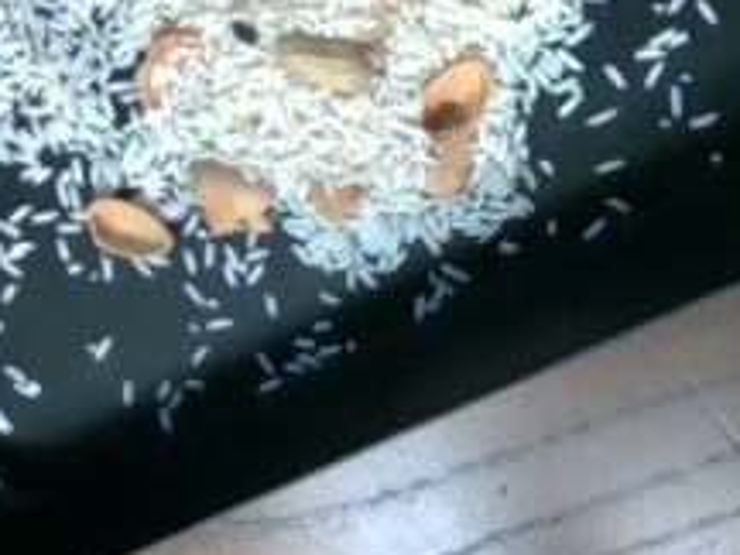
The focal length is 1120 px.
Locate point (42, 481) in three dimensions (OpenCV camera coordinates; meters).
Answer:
(-0.083, 0.052, 0.282)

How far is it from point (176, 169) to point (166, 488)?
7.5cm

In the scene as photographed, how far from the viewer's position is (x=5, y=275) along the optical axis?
267mm

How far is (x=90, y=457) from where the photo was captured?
278 millimetres

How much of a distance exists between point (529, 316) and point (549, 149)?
0.037m

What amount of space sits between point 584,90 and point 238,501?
11.5cm

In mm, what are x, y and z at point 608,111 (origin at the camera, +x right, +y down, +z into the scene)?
(51, -35, 241)

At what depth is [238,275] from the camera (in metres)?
0.261

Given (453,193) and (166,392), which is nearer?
(453,193)

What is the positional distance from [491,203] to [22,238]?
11.0 centimetres

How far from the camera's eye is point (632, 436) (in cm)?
26.6

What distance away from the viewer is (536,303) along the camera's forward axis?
0.248m

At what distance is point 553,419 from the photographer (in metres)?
0.267

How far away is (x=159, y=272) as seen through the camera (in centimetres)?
26.3

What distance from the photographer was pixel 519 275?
0.252 m

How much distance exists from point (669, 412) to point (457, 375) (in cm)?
5.8

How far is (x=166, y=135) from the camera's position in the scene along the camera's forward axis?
0.251 meters

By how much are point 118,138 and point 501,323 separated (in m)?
0.096

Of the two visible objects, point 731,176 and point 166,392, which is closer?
point 731,176

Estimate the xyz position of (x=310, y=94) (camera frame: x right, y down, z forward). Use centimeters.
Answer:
(-1.3, -3.9, 24.1)
